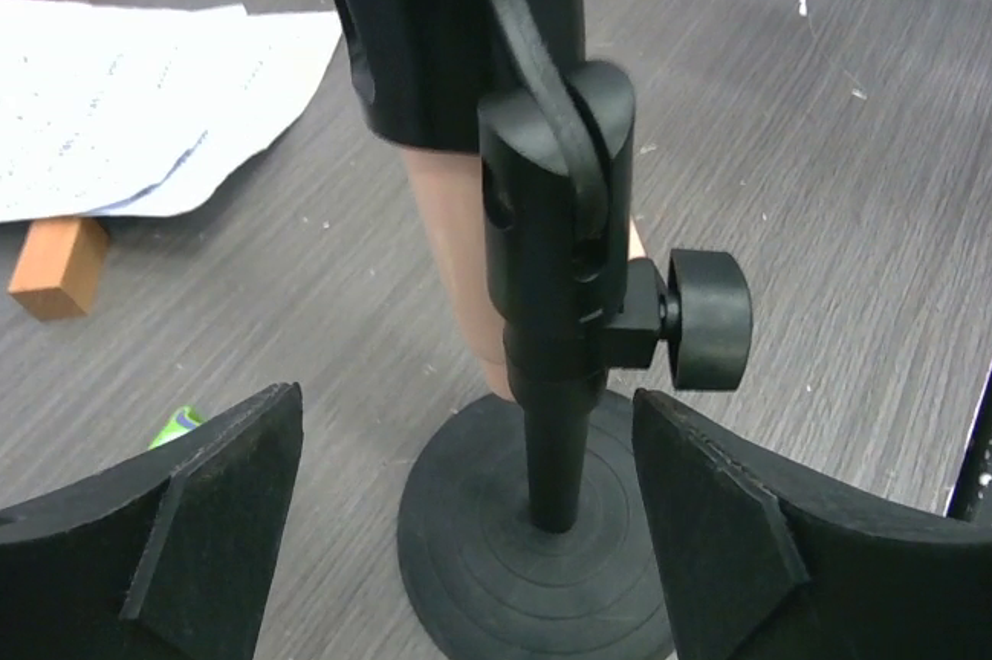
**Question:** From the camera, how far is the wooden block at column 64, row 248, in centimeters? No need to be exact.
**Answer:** Roughly 31cm from the viewpoint.

